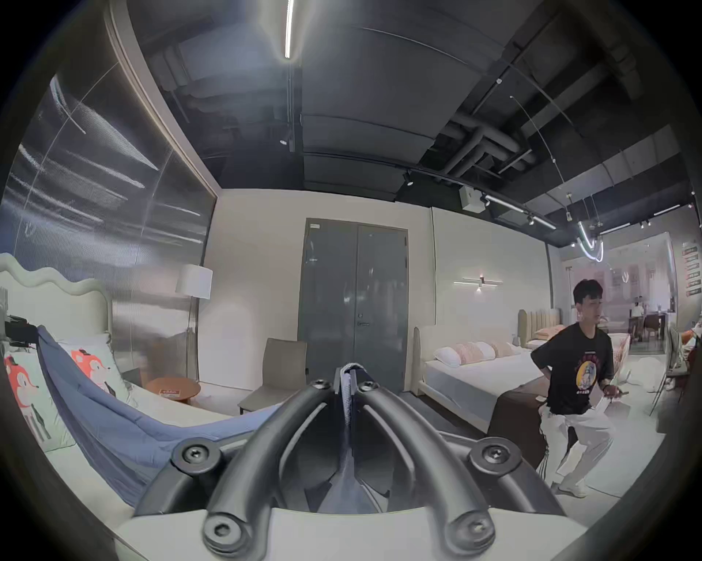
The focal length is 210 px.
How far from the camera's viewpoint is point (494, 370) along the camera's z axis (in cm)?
173.5

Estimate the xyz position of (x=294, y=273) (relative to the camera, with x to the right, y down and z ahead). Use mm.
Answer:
(-710, -109, 2548)

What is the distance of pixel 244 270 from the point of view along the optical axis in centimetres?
243.0

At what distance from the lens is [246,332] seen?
2.324 m

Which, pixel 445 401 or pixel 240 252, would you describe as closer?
pixel 445 401

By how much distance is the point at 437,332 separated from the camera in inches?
101.13

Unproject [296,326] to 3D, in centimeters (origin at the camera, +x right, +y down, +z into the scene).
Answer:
(-66.9, 55.4, 246.6)

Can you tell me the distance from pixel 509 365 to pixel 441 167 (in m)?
3.063

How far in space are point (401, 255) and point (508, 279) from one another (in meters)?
2.231

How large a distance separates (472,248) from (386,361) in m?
2.262

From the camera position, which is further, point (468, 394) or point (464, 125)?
point (464, 125)

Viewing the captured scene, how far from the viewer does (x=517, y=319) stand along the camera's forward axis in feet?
10.064

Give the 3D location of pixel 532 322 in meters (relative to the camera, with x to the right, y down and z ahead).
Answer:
(3.502, 0.783, 2.952)

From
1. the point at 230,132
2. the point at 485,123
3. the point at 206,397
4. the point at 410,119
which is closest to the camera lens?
the point at 410,119

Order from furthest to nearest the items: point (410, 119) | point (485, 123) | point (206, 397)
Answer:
point (485, 123)
point (206, 397)
point (410, 119)

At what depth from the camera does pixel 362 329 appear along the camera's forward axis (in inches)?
102.81

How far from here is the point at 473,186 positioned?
7.407ft

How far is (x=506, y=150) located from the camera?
7.484 ft

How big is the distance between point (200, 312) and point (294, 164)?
2496 mm

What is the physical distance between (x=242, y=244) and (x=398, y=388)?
2.864m

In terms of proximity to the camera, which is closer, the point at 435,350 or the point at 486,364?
the point at 486,364

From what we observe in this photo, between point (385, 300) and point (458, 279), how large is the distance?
1241 mm

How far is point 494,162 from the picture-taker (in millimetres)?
2725
